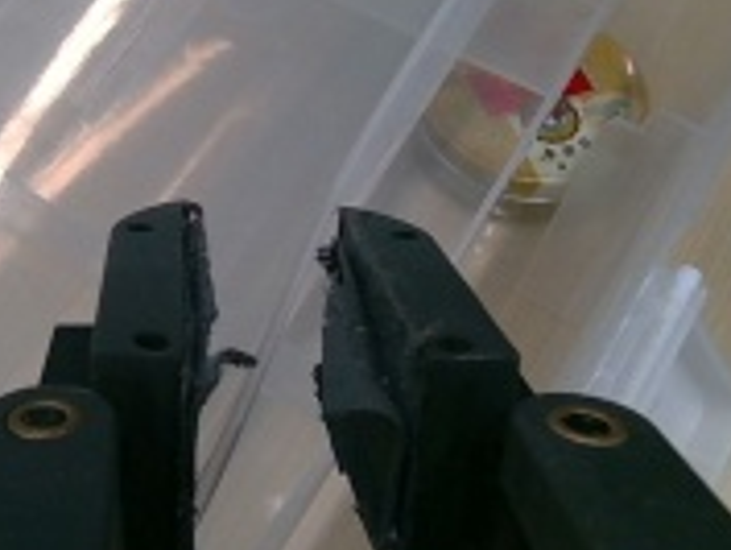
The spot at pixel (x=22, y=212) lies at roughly 11 inches from the camera.
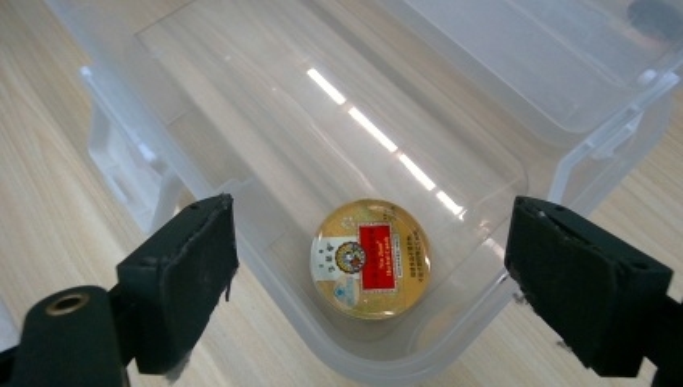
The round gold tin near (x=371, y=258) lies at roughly 8 inches from the camera.
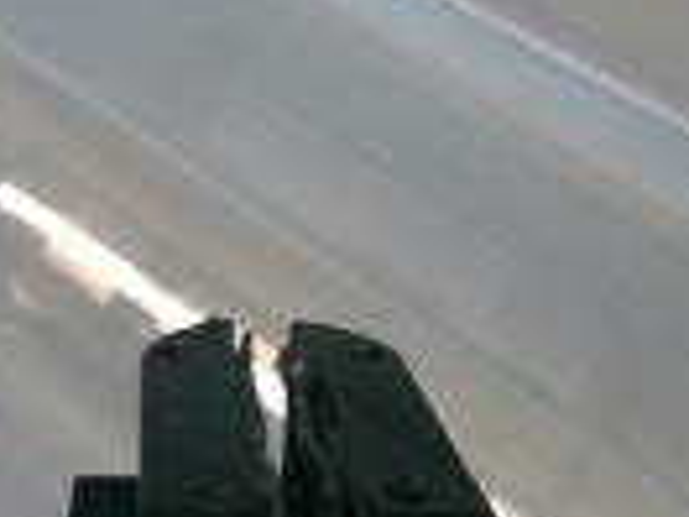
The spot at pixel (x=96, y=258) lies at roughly 14 inches from the camera.
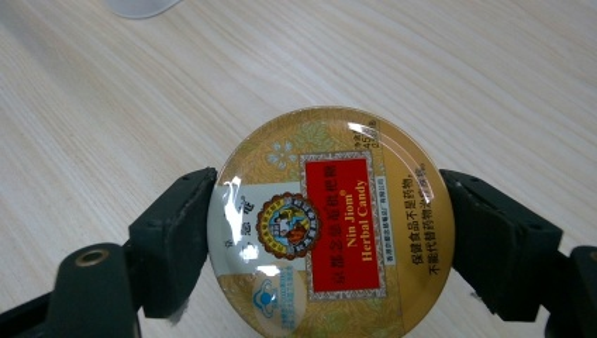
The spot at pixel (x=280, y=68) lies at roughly 8 inches from the camera.
